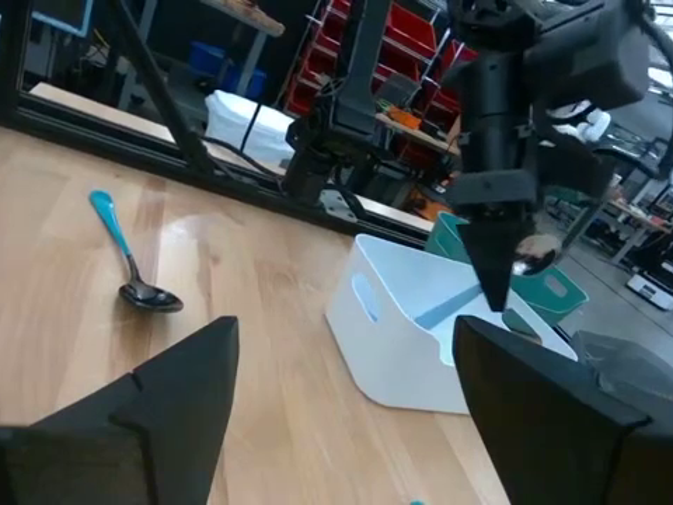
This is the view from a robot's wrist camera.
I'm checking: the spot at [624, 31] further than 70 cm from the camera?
no
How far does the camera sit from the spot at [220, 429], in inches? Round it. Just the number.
4
